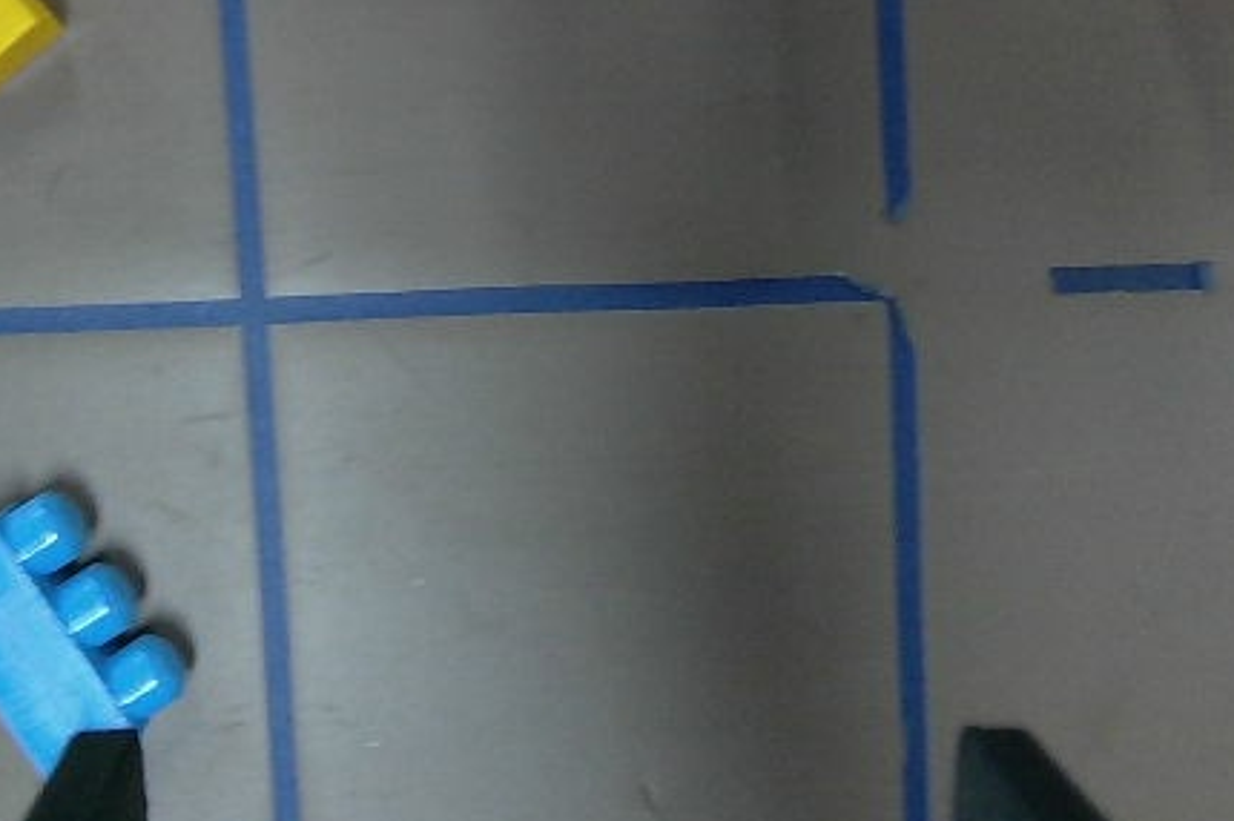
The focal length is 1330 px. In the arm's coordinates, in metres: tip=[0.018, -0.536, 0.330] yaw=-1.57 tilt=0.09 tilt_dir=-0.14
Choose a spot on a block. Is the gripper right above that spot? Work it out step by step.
Block: pixel (35, 618)
Where the gripper would land: (486, 400)
Error right in the image ~ -0.162 m
Error up in the image ~ -0.071 m
Image right, in the arm's axes = (cos(yaw), sin(yaw)) = (cos(-1.57), sin(-1.57)) = (0.001, -1.000)
Image up, in the arm's axes = (-sin(yaw), cos(yaw)) = (1.000, 0.001)
Move = error right * image right + error up * image up = -0.162 * (0.001, -1.000) + (-0.071) * (1.000, 0.001) = (-0.071, 0.162) m
Goal = tip + move = (0.018, -0.536) + (-0.071, 0.162) = (-0.053, -0.374) m
Distance to move = sqrt((-0.071)**2 + 0.162**2) = 0.177 m
Lined up (within 0.02 m)? 0.177 >= 0.02, so no
